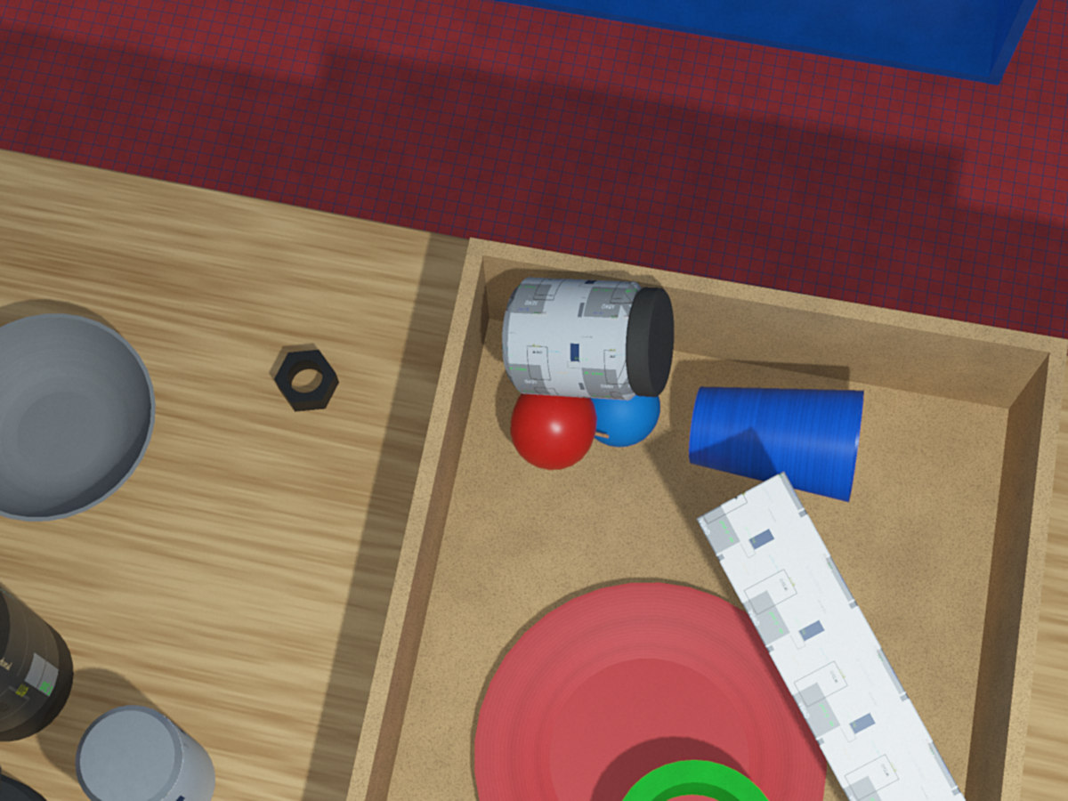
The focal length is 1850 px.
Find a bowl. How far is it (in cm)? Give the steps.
Pixel: (68, 416)
Edges: (77, 316), (77, 513)
Span in the image = 513 - 316 = 197 px
Real span: about 14.1 cm
Distance from the camera = focal length * real span / span in the image = 1850 * 14.1 / 197 = 132.4 cm
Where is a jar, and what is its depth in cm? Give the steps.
Pixel: (588, 338)
Edges: (503, 332), (673, 343)
Span in the image = sqrt((673 - 503)^2 + (343 - 332)^2) = 170 px
Real span: about 11.3 cm
Distance from the camera = focal length * real span / span in the image = 1850 * 11.3 / 170 = 123.0 cm
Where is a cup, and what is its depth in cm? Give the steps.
Pixel: (780, 435)
Edges: (692, 425), (857, 446)
Span in the image = sqrt((857 - 692)^2 + (446 - 425)^2) = 166 px
Real span: about 10.9 cm
Distance from the camera = focal length * real span / span in the image = 1850 * 10.9 / 166 = 121.5 cm
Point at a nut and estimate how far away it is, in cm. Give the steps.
Pixel: (301, 364)
Edges: (287, 353), (325, 406)
Span in the image = sqrt((325 - 287)^2 + (406 - 353)^2) = 65 px
Real span: about 4.8 cm
Distance from the camera = focal length * real span / span in the image = 1850 * 4.8 / 65 = 136.6 cm
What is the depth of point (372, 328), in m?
1.35
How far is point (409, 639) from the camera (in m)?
1.21
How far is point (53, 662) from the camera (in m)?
1.22
